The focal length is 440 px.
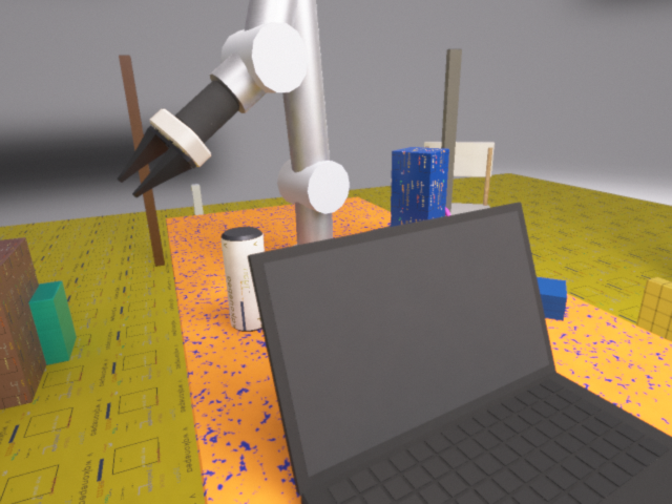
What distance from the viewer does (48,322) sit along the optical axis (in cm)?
194.8

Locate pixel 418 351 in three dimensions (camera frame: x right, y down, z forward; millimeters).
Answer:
(74, 89, 390)

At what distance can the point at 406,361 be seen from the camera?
383 mm

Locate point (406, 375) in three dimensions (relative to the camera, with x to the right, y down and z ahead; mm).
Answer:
(62, 108, 382)

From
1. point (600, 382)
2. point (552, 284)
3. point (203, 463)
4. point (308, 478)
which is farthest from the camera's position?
point (552, 284)

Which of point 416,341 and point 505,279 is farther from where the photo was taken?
point 505,279

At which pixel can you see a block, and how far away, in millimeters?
[553,297], 587 millimeters

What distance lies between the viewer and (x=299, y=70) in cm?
59.0

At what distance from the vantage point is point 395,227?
392mm

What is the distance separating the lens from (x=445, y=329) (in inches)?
15.99

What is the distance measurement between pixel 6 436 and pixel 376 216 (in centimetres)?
157.3

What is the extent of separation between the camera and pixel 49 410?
5.620 ft

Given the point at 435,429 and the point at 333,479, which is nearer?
the point at 333,479

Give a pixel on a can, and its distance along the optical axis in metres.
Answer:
[240, 275], 0.552 metres

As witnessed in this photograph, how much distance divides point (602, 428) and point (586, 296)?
2489 millimetres

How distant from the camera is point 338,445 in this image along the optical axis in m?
0.347

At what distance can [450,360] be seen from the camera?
1.330 ft

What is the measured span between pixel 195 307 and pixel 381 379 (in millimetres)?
382

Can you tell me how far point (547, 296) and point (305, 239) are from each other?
0.383m
